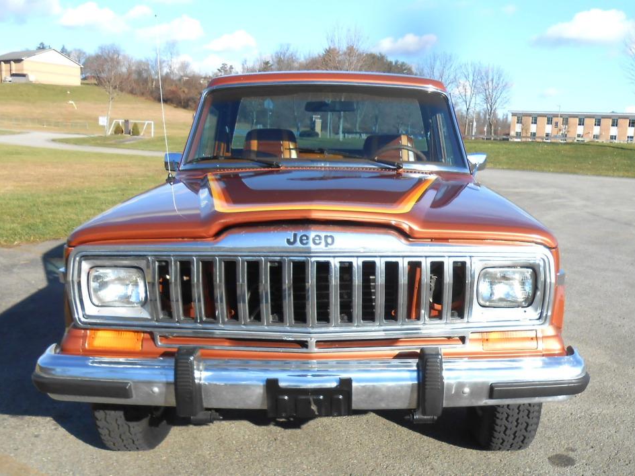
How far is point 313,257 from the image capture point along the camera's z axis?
2.48 metres

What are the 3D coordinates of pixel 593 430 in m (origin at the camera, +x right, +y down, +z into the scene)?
(1.44, 1.00, 3.48)

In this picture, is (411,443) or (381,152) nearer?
(411,443)

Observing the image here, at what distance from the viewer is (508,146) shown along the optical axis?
3681 centimetres

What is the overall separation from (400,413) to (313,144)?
1.65 metres

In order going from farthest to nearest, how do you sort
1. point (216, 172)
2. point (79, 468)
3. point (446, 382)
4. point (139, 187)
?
point (139, 187)
point (216, 172)
point (79, 468)
point (446, 382)

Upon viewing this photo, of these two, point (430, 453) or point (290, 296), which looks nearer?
point (290, 296)

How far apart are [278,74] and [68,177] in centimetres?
1438

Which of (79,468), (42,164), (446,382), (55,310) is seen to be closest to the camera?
(446,382)

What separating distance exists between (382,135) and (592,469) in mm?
2210

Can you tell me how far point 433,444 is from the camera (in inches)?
130

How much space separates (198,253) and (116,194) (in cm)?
1104

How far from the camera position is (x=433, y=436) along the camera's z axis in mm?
3381

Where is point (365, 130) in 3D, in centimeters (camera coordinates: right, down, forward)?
(30, -67, 418)

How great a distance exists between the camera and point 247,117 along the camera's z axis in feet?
13.9

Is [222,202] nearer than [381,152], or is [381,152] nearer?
[222,202]

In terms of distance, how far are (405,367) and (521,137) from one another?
79.1 metres

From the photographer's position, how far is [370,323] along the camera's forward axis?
257cm

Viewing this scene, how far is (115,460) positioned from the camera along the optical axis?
3.13m

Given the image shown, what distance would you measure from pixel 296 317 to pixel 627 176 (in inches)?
849

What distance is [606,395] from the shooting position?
3.94 m

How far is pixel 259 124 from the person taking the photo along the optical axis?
4.21 meters

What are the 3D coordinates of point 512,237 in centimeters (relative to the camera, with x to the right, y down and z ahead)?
(76, 0, 258)
